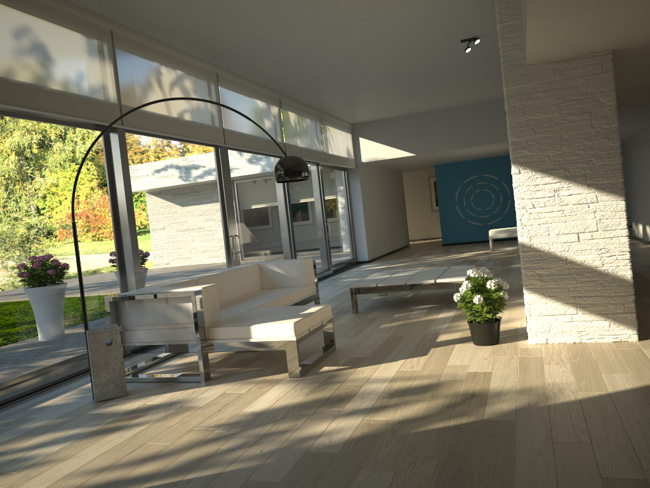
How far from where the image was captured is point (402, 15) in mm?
5818

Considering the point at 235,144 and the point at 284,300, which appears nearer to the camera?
the point at 284,300

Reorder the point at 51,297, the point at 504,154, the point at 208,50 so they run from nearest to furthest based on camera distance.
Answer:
the point at 51,297 → the point at 208,50 → the point at 504,154

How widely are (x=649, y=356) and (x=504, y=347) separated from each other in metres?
0.91

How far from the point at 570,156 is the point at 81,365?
13.3ft

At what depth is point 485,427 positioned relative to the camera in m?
2.61

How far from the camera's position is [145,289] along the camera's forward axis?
4377mm

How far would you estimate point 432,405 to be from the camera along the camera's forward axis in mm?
2975

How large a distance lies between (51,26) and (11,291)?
2.10m

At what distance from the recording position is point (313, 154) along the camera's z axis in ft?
32.4

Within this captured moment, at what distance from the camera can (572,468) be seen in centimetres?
213

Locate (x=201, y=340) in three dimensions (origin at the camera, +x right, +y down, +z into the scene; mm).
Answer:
(-865, 729, 3943)

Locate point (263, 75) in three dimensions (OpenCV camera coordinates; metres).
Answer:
(-0.83, -2.16, 7.56)

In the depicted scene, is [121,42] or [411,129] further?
[411,129]

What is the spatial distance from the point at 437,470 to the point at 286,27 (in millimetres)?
4790

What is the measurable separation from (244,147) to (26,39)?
3.40 metres

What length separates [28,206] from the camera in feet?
14.1

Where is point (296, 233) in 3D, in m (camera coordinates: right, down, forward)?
(-0.47, -0.05, 9.21)

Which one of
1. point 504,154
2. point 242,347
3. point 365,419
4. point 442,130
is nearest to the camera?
point 365,419

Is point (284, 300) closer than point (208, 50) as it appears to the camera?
Yes

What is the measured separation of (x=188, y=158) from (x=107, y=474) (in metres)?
4.24

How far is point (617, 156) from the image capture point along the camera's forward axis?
375 cm

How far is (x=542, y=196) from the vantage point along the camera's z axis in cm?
392
